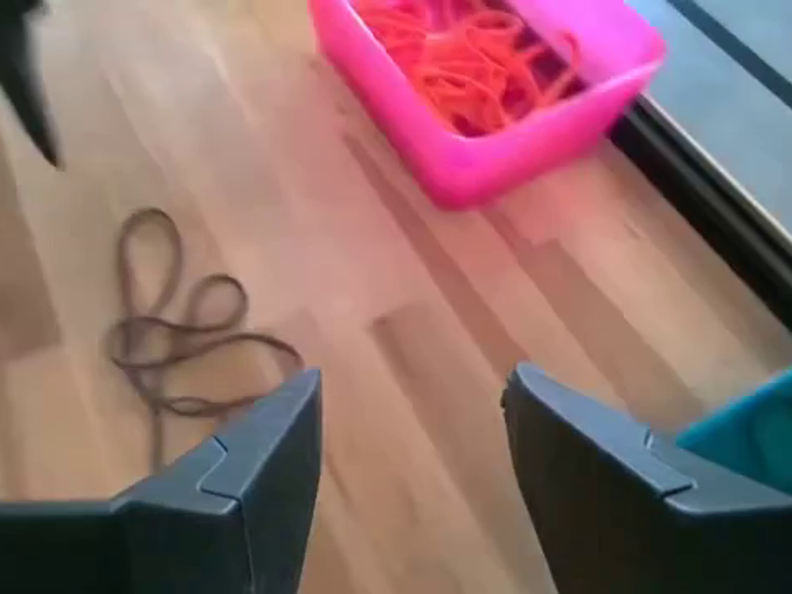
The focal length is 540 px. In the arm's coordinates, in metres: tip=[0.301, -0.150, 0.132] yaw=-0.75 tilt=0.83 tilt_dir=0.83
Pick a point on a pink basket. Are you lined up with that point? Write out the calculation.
Pink basket: at (464, 167)
Spot straight below the gripper: (396, 486)
Gap right in the picture ≈ 0.031 m
Gap up in the picture ≈ 0.133 m
Picture right, in the arm's axes = (cos(yaw), sin(yaw)) = (cos(-0.75), sin(-0.75)) = (0.732, -0.682)
Picture up, in the arm's axes = (-sin(yaw), cos(yaw)) = (0.682, 0.732)
Move = gap right * picture right + gap up * picture up = 0.031 * (0.732, -0.682) + 0.133 * (0.682, 0.732) = (0.113, 0.076) m
Goal = tip + move = (0.301, -0.150) + (0.113, 0.076) = (0.414, -0.074) m
Distance to move = sqrt(0.113^2 + 0.076^2) = 0.136 m
Lined up (within 0.02 m)? 0.136 >= 0.02, so no
